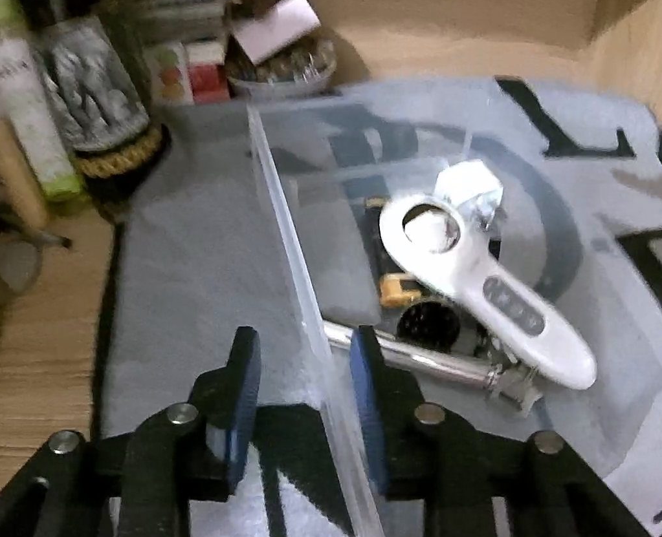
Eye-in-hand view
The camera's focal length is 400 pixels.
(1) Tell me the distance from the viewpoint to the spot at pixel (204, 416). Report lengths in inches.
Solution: 3.1 in
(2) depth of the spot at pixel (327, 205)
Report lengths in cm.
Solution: 27.4 cm
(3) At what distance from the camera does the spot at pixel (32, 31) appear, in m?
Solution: 0.147 m
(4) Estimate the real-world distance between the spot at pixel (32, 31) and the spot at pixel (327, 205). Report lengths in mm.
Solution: 228 mm
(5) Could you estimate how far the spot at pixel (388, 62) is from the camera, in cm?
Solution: 42.5 cm
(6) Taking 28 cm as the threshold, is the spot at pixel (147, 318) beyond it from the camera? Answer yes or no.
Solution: no
